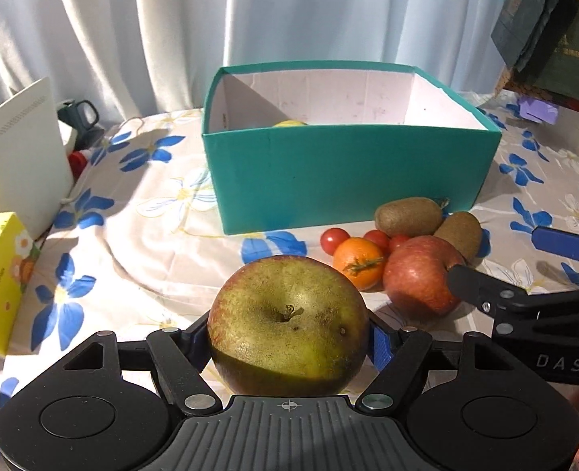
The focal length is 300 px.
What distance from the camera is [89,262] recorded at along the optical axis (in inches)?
10.35

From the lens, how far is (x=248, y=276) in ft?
0.38

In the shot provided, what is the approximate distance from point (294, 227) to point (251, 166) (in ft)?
0.27

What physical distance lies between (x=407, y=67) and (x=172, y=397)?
0.46 m

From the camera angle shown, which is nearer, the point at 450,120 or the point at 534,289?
the point at 534,289

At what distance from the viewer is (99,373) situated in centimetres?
6.2

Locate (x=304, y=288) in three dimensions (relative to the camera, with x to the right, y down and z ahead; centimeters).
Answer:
(0.6, 2.0, 11.2)

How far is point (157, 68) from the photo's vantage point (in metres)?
0.42

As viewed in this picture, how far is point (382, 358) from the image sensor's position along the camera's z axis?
0.340 feet

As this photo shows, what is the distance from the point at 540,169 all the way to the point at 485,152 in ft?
0.93

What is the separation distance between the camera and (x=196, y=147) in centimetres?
40.4

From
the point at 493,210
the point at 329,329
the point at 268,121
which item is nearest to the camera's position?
the point at 329,329

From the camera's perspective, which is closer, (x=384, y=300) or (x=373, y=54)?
(x=384, y=300)

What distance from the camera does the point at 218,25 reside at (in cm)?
39.6

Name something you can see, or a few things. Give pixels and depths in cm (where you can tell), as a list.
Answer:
- teal box [347, 177]: 25.2 cm
- desk [147, 226]: 29.8 cm
- yellow fruit [289, 123]

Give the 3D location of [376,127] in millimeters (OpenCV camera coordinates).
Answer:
(67, -84, 217)

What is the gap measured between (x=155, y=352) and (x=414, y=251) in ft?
0.59

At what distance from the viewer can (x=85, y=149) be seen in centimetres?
43.3
